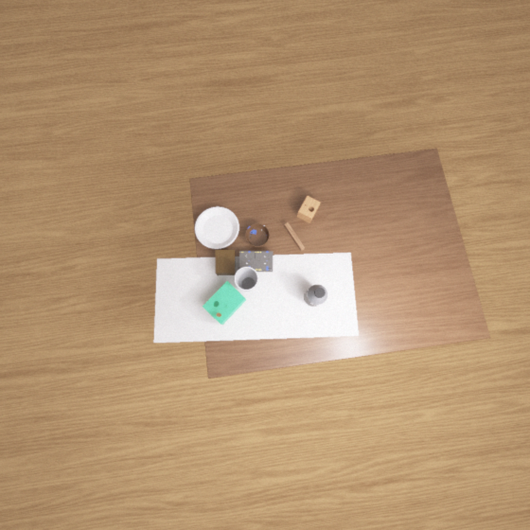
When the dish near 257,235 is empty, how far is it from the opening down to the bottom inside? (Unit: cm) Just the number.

3

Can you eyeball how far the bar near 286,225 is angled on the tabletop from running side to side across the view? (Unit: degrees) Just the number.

58

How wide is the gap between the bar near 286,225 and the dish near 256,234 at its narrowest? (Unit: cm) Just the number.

6

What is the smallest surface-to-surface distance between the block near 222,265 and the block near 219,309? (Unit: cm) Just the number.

3

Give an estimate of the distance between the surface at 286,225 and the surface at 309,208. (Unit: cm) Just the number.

10

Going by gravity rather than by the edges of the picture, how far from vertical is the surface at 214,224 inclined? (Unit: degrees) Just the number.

90

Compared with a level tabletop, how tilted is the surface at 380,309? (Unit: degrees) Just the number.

0

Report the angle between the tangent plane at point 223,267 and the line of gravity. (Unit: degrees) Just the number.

90

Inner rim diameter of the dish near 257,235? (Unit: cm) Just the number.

8

